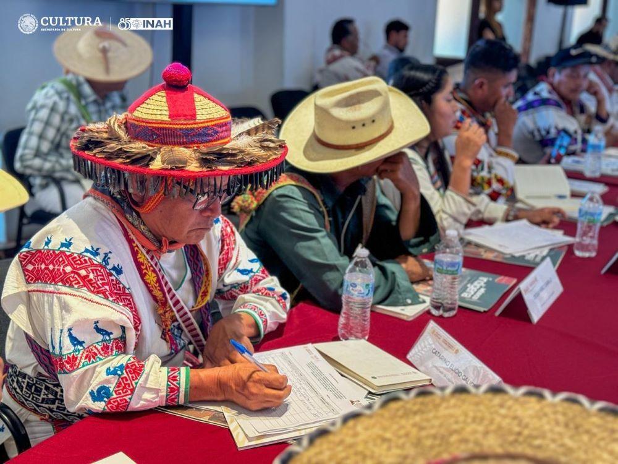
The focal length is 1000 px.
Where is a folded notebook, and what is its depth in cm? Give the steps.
Pixel: (371, 365)
Endpoints: (314, 346), (429, 383)
Span in the image = √((429 − 314)² + (383 − 346)²) = 121 px
Real span ≈ 23.1 cm
Depth = focal length × real span ÷ span in the image = 1000 × 23.1 ÷ 121 = 190.9 cm
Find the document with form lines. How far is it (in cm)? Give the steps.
Pixel: (304, 396)
Endpoints: (228, 421), (346, 379)
Span in the image = √((346 − 228)² + (421 − 379)²) = 125 px
Real span ≈ 22.7 cm
Depth = focal length × real span ÷ span in the image = 1000 × 22.7 ÷ 125 = 181.6 cm
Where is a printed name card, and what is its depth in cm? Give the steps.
Pixel: (448, 360)
Endpoints: (415, 343), (499, 382)
Span in the image = √((499 − 415)² + (382 − 343)²) = 93 px
Real span ≈ 18.0 cm
Depth = focal length × real span ÷ span in the image = 1000 × 18.0 ÷ 93 = 193.5 cm
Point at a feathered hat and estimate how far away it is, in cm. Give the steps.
Pixel: (178, 145)
Endpoints: (71, 141), (286, 146)
Span in the image = √((286 − 71)² + (146 − 141)²) = 215 px
Real span ≈ 37.7 cm
Depth = focal length × real span ÷ span in the image = 1000 × 37.7 ÷ 215 = 175.3 cm
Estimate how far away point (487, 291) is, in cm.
238.9
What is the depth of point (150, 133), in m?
1.76
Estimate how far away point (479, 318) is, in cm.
223.4
